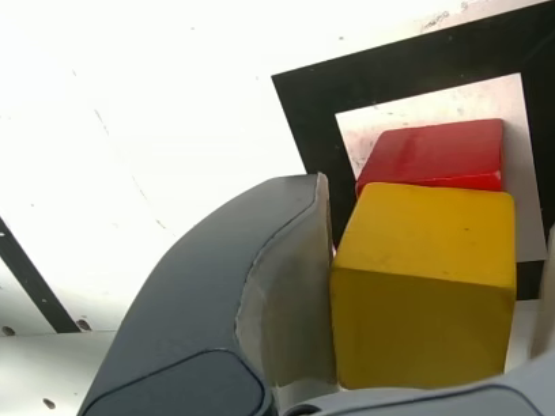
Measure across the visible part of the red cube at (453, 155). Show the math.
True span ≈ 4.0 cm
Opposite edges: (368, 159), (502, 154)
Span in the image = √((502 - 368)² + (159 - 154)²) = 134 px
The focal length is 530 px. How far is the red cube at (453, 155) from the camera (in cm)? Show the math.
Distance from the camera = focal length × true span / span in the image = 530 × 4.0 / 134 = 15.8 cm
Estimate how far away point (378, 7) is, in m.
0.16
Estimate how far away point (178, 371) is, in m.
0.07
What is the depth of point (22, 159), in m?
0.24
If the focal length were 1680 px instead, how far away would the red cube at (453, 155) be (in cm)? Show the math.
Distance from the camera = focal length × true span / span in the image = 1680 × 4.0 / 134 = 50.1 cm
